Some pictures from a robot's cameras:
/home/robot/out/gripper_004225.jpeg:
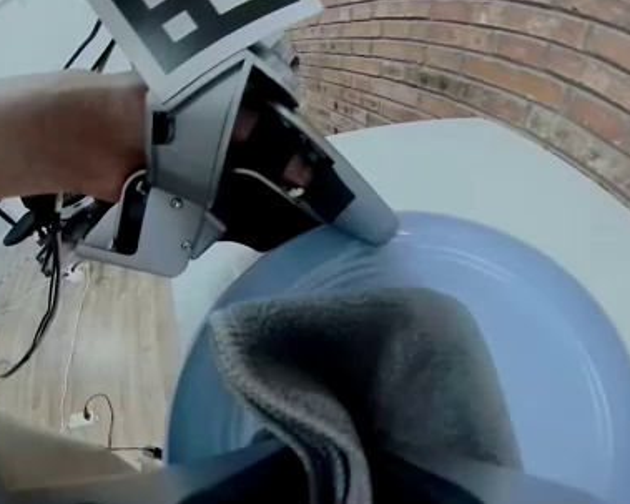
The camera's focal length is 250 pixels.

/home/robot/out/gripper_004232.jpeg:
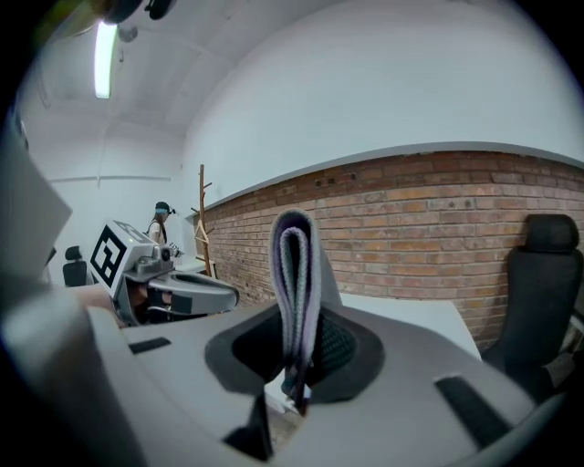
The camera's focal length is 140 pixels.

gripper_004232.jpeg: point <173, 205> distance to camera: 192.8 cm
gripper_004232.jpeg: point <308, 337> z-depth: 7.3 cm
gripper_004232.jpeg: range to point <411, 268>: 52.5 cm
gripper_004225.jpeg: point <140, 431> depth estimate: 76.3 cm
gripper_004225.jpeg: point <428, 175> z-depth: 29.2 cm
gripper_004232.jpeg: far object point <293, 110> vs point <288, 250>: point <293, 110>
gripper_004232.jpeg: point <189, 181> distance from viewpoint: 172.2 cm
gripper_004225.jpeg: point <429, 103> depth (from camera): 60.5 cm
